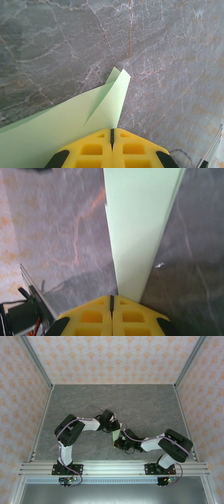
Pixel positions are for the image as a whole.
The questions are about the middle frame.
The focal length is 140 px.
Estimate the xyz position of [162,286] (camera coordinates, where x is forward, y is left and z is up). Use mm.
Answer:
(66, -24, -17)

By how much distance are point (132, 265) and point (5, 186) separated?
56.1 cm

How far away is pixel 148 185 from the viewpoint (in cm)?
6.0

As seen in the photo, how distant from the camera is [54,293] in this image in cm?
22.5

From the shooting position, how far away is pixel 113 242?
0.281 feet

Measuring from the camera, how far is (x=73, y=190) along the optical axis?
11.2 centimetres

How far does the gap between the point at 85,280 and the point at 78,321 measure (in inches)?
2.69

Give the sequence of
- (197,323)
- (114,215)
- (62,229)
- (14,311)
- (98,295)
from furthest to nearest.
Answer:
(14,311) → (62,229) → (98,295) → (114,215) → (197,323)

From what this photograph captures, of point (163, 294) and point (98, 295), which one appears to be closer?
point (163, 294)

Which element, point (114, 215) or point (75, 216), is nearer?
point (114, 215)

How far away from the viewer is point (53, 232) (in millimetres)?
172

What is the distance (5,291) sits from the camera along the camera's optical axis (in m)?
0.564

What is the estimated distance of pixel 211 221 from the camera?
46 millimetres

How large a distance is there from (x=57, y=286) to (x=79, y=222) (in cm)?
13.2

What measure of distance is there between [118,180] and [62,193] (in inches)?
3.02

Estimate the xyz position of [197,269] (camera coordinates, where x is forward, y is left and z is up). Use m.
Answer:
(0.052, -0.032, -0.007)

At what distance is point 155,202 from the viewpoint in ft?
0.194
